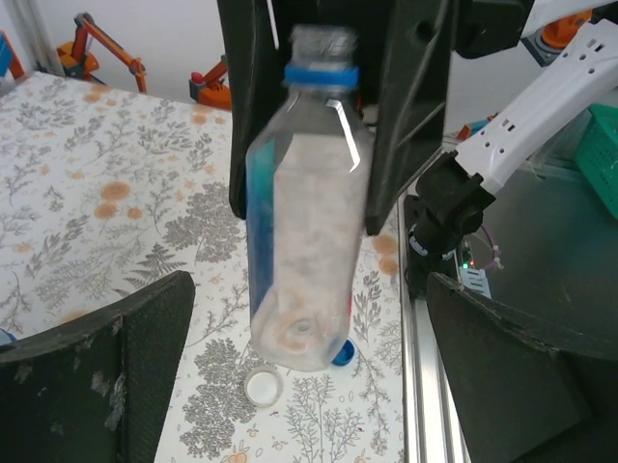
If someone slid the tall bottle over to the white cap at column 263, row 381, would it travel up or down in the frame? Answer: down
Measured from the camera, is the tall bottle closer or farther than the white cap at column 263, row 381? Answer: closer
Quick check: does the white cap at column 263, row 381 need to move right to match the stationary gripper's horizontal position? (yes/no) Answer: yes
